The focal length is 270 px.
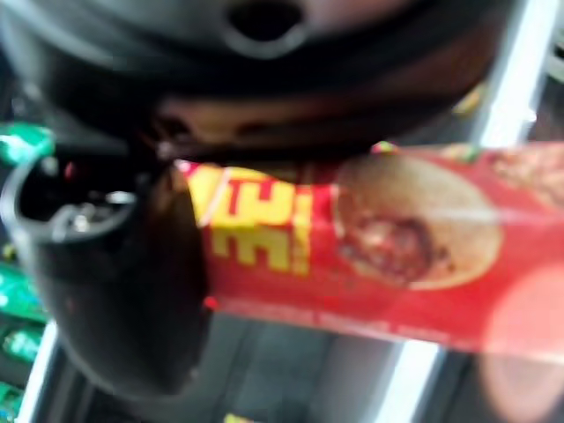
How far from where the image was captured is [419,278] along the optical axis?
2.80 inches

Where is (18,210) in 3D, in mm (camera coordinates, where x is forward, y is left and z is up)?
(52, 52, 2)

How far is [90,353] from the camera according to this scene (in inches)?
2.73

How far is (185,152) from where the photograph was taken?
0.063m

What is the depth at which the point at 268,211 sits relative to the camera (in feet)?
0.236

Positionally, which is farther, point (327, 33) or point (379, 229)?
point (379, 229)

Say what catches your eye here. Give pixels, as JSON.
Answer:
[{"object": "red can", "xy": [388, 248]}]

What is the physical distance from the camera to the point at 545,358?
0.230 ft

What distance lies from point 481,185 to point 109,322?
0.099 metres

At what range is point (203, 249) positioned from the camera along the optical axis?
75 millimetres

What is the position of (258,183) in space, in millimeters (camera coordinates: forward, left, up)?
(76, 6, 11)

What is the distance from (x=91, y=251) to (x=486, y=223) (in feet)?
0.296

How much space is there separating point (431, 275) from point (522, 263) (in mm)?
20

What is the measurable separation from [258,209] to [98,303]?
43mm

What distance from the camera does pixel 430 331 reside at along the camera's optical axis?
0.242 feet

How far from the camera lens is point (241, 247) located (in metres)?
0.074

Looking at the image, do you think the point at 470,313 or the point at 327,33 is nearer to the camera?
the point at 327,33
